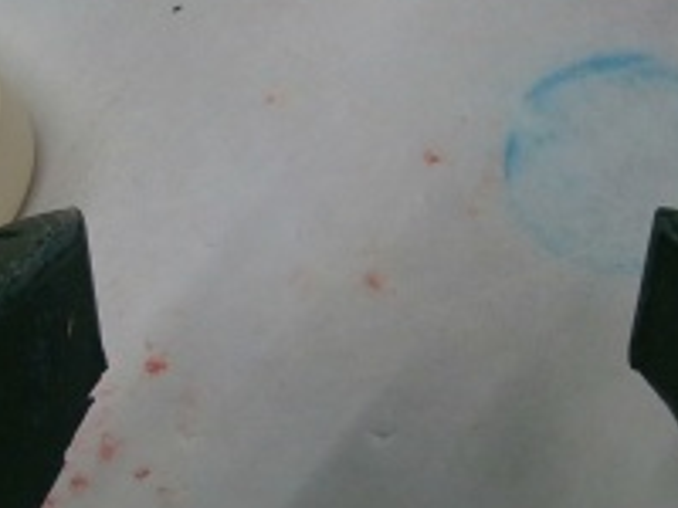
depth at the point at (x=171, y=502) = 13 centimetres
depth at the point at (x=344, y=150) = 16 centimetres
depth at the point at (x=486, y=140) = 15 centimetres
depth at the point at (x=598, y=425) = 12 centimetres
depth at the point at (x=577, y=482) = 12 centimetres
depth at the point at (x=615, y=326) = 13 centimetres
